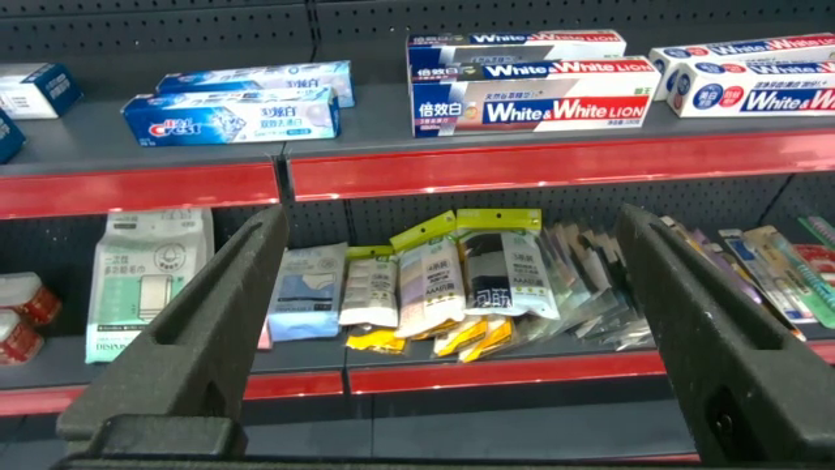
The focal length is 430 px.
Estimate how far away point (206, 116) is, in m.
0.409
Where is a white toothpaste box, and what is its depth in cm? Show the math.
Position in the image: (744, 89)
Edge pixels: (751, 63), (751, 116)
Size in pixels = 116 − 63 = 53 px
True size ≈ 5.2 cm
Distance from the camera = focal length × true size ÷ size in pixels = 430 × 5.2 ÷ 53 = 42.2 cm
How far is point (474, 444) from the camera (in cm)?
99.9
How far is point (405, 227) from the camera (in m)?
0.859
